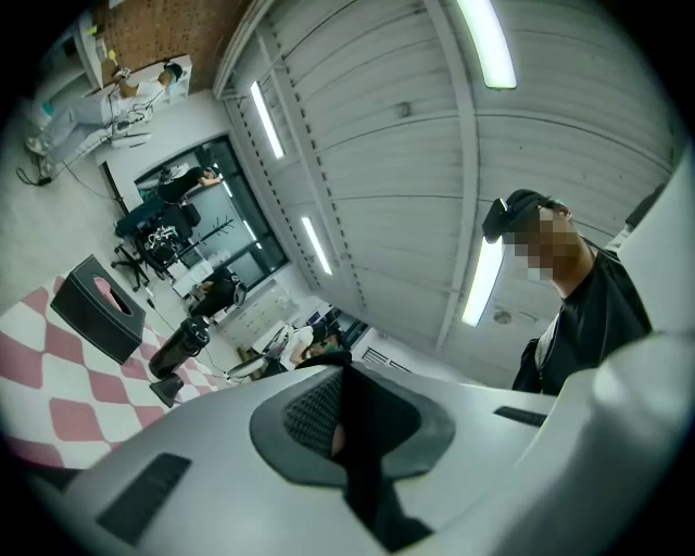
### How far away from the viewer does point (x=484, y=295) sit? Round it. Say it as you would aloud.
One hundred forty centimetres.

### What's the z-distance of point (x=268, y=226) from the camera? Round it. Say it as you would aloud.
Three hundred ninety-six centimetres.

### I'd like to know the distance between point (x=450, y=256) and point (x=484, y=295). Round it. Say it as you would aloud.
Sixty centimetres.

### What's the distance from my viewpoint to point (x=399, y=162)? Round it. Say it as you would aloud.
One hundred forty-seven centimetres.

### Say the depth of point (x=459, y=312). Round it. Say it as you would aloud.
Two hundred nine centimetres.

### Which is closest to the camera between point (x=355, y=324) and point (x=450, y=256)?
Point (x=450, y=256).

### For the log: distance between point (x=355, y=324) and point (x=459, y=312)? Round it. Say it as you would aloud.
Three hundred forty-one centimetres.

